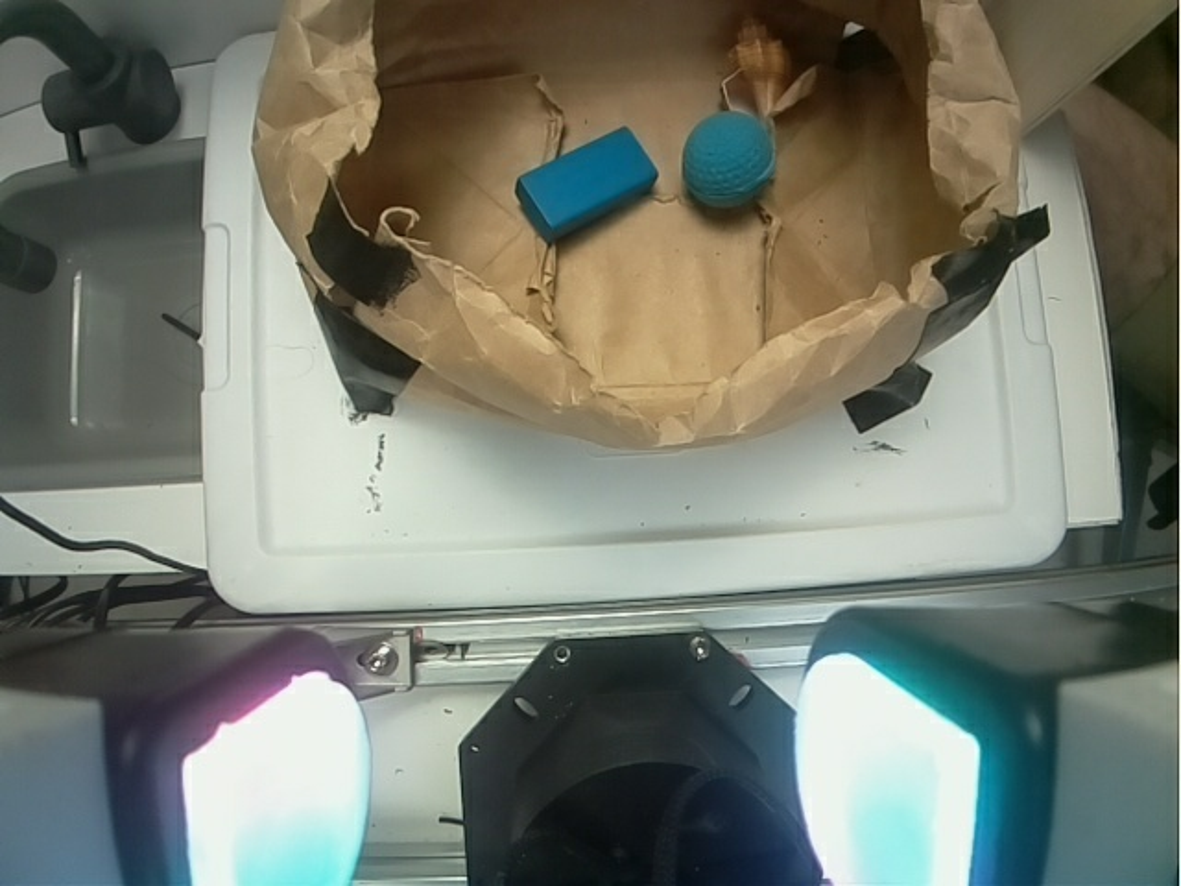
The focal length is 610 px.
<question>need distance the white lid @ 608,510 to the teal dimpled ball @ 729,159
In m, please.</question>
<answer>0.163</answer>
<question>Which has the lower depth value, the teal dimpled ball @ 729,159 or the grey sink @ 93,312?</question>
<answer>teal dimpled ball</answer>
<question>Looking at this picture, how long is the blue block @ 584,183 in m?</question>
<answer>0.063</answer>
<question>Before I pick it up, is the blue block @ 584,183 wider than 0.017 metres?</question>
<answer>yes</answer>
